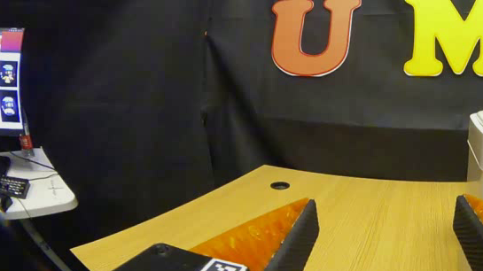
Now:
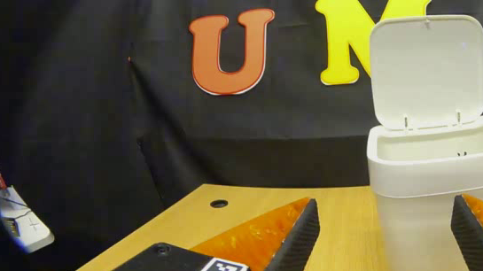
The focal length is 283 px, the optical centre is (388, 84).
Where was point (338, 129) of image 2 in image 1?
[417, 121]
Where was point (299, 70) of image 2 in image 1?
[383, 59]
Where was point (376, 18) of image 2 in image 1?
[464, 14]
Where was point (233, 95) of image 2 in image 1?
[312, 77]
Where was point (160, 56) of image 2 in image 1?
[237, 34]
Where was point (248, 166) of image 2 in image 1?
[316, 151]
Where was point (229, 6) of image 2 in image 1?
out of view
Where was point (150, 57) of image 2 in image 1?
[226, 34]
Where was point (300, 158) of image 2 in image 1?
[373, 148]
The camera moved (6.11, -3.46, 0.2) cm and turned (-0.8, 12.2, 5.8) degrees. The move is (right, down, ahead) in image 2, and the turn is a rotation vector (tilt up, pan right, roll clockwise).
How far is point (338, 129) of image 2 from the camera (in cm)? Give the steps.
Match in image 1: (417, 121)
Lens distortion: too large to triangulate
Depth by eye ≈ 74.9 cm
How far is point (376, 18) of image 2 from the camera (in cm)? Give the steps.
Match in image 1: (464, 14)
Lens distortion: too large to triangulate
Depth by eye ≈ 78.3 cm
